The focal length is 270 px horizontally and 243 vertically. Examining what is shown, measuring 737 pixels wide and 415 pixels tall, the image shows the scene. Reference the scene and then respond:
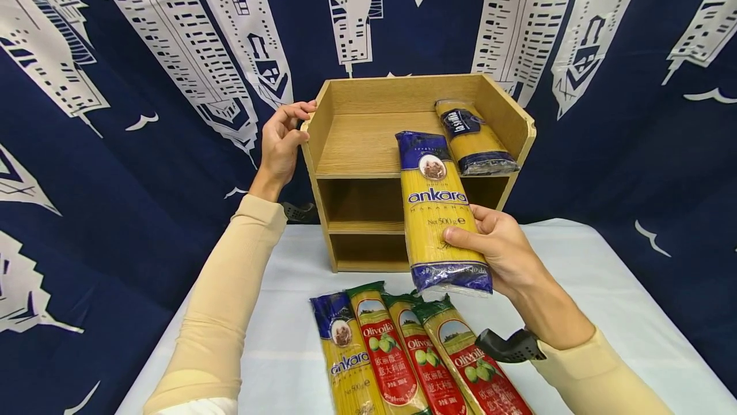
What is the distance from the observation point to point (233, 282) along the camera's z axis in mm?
339

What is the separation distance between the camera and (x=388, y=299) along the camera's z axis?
0.57m

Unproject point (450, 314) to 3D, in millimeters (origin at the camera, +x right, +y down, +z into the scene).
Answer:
(173, 230, 535)

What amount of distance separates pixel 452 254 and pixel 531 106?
0.45 meters

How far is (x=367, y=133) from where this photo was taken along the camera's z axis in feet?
1.75

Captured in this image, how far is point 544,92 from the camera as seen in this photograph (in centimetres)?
51.5

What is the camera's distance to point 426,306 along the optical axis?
55.3cm

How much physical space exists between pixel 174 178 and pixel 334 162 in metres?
0.39

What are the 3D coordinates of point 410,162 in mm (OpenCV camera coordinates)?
(72, -74, 402)

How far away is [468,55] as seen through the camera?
52.4 centimetres

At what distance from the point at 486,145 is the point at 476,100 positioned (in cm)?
20.3

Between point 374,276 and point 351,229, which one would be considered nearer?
point 351,229

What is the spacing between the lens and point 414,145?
42.1 cm

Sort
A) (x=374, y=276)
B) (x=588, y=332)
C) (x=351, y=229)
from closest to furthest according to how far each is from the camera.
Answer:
(x=588, y=332) < (x=351, y=229) < (x=374, y=276)

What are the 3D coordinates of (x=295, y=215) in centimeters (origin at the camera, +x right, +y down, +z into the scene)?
(-10.2, 1.4, 42.6)

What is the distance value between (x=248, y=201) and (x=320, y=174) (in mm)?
118

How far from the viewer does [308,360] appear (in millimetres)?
504

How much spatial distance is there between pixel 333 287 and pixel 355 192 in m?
0.24

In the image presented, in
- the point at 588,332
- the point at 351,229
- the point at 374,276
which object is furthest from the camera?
the point at 374,276

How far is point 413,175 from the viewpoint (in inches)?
15.15

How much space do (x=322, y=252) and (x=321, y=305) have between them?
0.562 ft

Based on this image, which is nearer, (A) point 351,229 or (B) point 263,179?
(B) point 263,179
